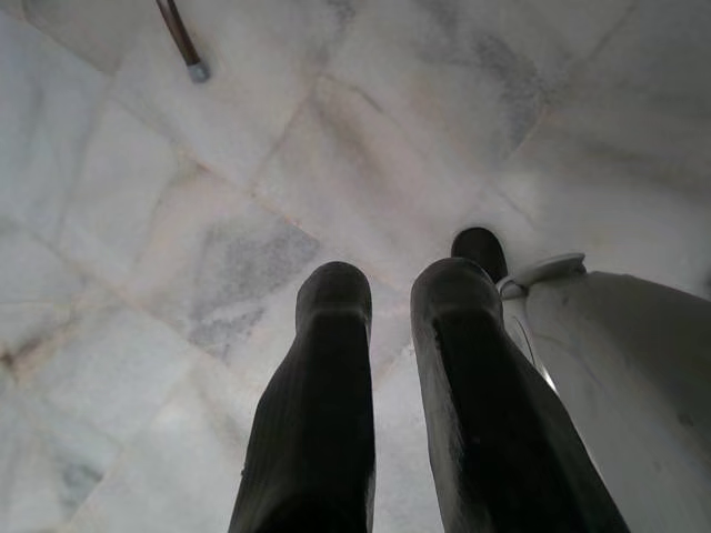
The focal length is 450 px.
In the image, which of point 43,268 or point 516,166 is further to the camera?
point 43,268

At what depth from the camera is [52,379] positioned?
708mm

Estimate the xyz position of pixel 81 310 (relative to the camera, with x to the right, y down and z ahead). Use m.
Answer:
(-0.422, 0.068, 0.685)

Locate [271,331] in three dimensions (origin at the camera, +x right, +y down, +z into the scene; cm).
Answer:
(-12.4, 9.3, 64.2)

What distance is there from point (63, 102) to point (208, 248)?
0.976 feet

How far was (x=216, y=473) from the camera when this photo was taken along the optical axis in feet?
2.251

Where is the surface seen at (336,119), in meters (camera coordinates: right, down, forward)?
(-0.030, -0.190, 0.588)

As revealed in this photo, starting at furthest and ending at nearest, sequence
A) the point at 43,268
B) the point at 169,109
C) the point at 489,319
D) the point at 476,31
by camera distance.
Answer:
the point at 43,268, the point at 169,109, the point at 476,31, the point at 489,319

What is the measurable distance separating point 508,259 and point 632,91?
249mm

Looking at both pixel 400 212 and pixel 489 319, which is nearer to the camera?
pixel 489 319

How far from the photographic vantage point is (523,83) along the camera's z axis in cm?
55.5

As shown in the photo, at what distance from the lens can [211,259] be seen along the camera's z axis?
0.641 meters

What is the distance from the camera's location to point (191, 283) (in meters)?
0.651

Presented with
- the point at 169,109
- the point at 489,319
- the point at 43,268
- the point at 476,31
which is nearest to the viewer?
the point at 489,319

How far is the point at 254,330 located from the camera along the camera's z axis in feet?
2.117

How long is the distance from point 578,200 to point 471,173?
0.134m

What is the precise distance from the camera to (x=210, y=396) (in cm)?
67.1

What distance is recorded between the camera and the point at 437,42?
55.8 centimetres

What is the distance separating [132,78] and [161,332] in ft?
1.190

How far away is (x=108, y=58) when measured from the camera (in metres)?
0.627

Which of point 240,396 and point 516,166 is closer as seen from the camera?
point 516,166

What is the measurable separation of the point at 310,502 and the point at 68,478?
86.9 centimetres

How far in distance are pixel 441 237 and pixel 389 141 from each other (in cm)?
14.0
